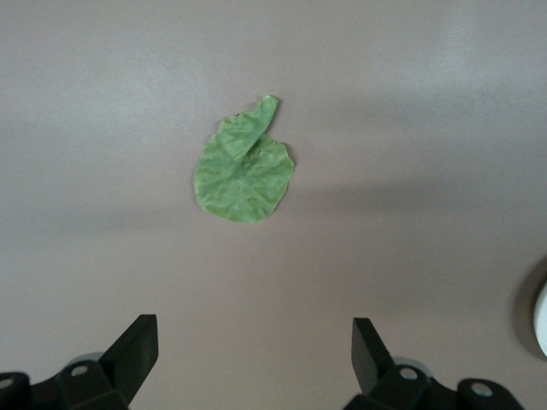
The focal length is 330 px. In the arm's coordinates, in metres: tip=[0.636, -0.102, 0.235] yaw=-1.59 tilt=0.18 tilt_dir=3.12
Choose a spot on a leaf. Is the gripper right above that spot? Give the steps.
Leaf: at (244, 170)
Where the gripper would land: (267, 209)
Error right in the picture ≈ -0.025 m
Error up in the picture ≈ 0.048 m
Picture right, in the arm's axes = (cos(yaw), sin(yaw)) = (cos(-1.59), sin(-1.59)) = (-0.019, -1.000)
Picture up, in the arm's axes = (-sin(yaw), cos(yaw)) = (1.000, -0.019)
Move = error right × picture right + error up × picture up = -0.025 × (-0.019, -1.000) + 0.048 × (1.000, -0.019) = (0.048, 0.024) m
Goal = tip + move = (0.636, -0.102) + (0.048, 0.024) = (0.684, -0.078) m
Length of the move = √(0.048² + 0.024²) = 0.054 m
Lined up (within 0.02 m)? 0.054 ≥ 0.02, so no
